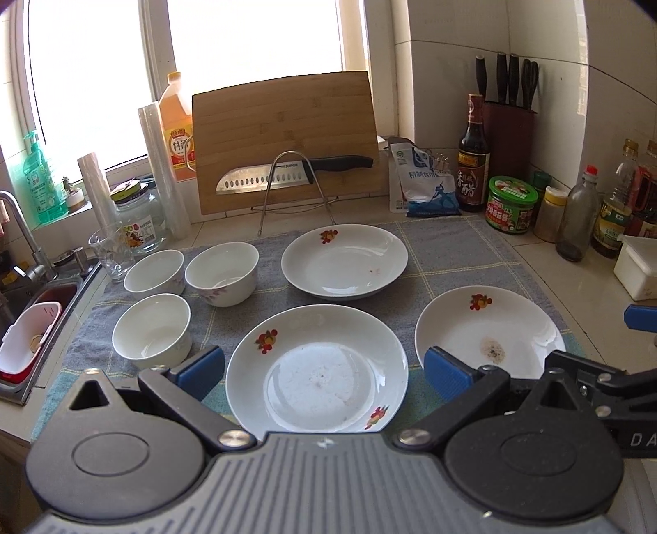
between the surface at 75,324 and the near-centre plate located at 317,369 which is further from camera surface at 75,324
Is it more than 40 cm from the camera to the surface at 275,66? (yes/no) yes
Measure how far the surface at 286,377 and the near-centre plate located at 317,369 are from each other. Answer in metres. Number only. 0.034
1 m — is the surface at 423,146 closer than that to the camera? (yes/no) yes
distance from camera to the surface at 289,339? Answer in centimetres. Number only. 34.3
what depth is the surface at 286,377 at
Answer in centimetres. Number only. 30.8
